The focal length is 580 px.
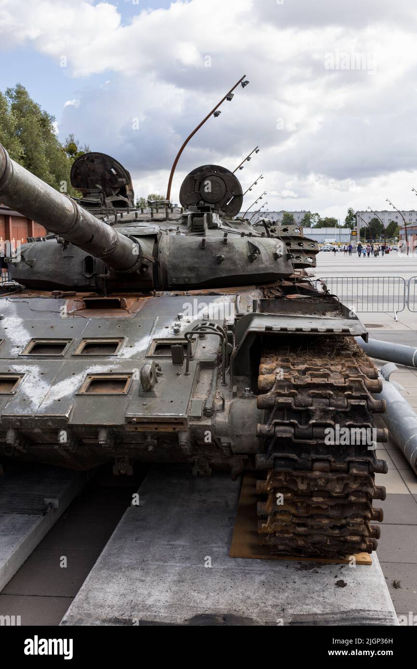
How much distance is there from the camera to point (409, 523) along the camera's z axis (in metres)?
6.53

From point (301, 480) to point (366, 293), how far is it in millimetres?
25488

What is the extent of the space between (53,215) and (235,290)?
332 centimetres

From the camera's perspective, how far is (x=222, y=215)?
31.7 ft

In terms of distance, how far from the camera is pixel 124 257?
6500mm

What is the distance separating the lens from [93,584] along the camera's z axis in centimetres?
528

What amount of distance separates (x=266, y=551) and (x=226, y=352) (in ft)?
6.62

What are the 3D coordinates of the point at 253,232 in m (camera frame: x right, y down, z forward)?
(0.69, -1.58, 9.00)

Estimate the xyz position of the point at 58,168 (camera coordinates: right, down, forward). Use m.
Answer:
(-9.68, -10.70, 37.47)

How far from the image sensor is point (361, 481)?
4.86 m

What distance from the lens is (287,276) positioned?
841cm

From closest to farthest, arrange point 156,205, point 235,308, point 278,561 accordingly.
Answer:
point 278,561 → point 235,308 → point 156,205

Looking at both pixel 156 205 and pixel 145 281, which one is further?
pixel 156 205

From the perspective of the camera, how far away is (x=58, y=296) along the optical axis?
7.32 metres

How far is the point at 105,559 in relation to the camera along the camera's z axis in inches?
222

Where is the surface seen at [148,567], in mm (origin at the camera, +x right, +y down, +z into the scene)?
(-570, 2219, 5543)

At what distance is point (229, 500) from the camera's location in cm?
688

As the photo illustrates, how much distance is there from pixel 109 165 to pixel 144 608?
721 cm

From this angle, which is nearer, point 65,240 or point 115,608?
point 115,608

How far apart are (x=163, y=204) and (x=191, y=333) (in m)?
4.53

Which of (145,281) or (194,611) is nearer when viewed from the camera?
(194,611)

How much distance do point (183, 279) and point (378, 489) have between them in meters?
3.66

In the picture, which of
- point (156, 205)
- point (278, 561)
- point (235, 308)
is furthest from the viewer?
point (156, 205)
